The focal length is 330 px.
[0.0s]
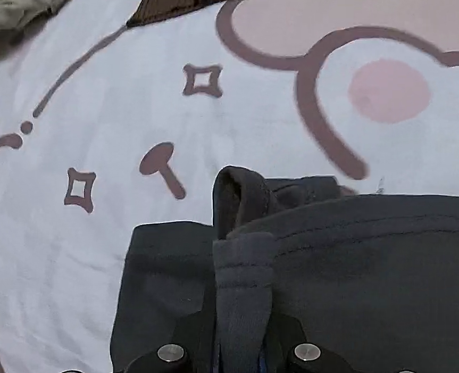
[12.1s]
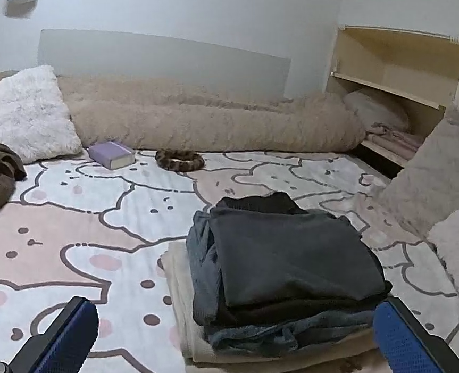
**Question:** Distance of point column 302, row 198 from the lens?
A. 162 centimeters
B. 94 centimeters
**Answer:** B

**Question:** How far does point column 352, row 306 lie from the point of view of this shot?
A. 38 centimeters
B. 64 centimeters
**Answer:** A

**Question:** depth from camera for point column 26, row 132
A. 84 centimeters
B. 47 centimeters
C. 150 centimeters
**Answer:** A

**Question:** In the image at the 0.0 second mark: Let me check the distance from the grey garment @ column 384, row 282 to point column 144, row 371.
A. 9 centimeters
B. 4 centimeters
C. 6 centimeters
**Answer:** A

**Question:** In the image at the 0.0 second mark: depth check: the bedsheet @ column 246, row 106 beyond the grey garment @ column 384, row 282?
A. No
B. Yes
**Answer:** B

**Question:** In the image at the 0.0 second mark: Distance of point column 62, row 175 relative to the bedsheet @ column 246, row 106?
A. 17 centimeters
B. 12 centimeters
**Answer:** B

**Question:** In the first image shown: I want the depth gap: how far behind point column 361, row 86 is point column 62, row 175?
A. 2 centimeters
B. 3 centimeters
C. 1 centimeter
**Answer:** B

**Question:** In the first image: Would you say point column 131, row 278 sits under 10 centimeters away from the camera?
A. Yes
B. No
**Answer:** B

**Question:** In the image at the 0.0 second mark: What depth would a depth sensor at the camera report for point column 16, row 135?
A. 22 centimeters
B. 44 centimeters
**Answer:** A

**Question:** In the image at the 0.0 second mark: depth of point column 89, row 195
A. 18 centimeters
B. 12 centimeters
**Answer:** A

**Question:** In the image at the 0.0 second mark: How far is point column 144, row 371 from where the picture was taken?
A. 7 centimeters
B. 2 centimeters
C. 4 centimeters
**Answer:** A

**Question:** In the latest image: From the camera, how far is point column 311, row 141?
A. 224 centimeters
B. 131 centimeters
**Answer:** B

